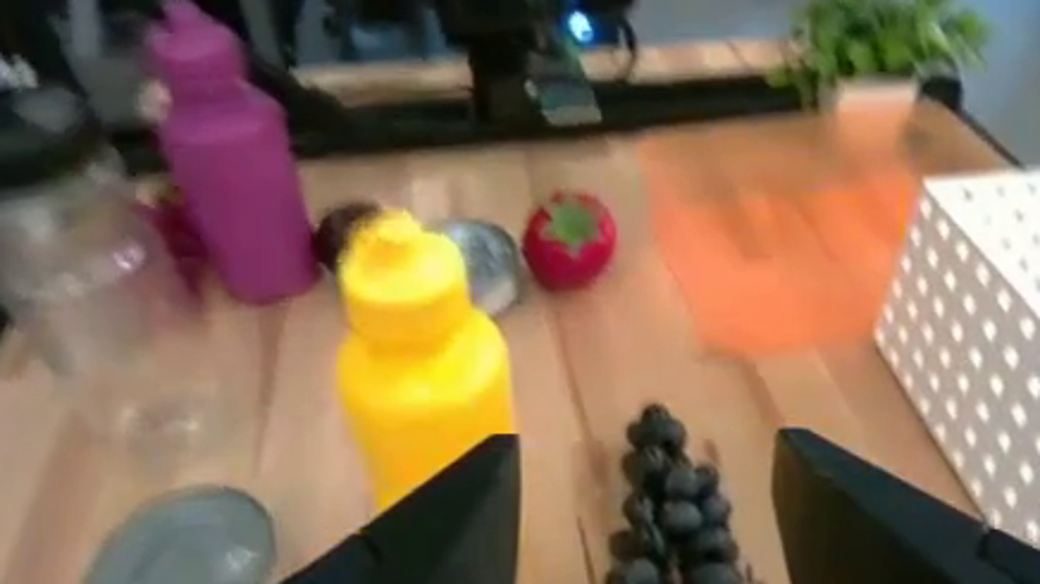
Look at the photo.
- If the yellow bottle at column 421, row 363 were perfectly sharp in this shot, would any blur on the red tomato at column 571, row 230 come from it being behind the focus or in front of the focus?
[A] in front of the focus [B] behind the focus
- [B] behind the focus
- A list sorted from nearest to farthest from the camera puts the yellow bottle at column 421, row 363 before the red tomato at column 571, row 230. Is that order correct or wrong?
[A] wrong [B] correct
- [B] correct
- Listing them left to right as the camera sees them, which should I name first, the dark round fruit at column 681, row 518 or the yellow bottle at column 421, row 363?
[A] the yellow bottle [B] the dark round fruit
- [A] the yellow bottle
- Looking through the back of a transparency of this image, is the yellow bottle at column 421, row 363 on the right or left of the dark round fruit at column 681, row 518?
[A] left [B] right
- [B] right
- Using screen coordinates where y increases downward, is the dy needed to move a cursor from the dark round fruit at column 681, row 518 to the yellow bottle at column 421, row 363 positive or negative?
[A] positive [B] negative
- [B] negative
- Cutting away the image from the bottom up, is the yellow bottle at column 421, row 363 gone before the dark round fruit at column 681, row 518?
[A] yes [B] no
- [B] no
